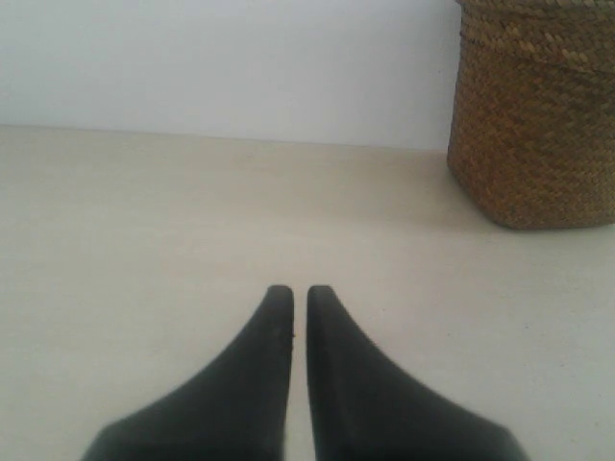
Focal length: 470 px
> depth of the point at (103, 393)
In inches, please. No need to be exact.
13 inches
> Which of the point at (225, 319) and the point at (111, 226) is the camera farther from?
the point at (111, 226)
> i need the depth for the point at (353, 215)
In inches, please. No need to be exact.
20 inches
> Which of the two, the point at (366, 258) or the point at (145, 36), is further from the camera?
the point at (145, 36)
> Tell me the distance between the camera and the point at (44, 137). In inches, please. No need to be exact.
26 inches
> Tell me how far it is between the point at (111, 226) and the point at (44, 137). In inches, please. No need to be exact.
10 inches
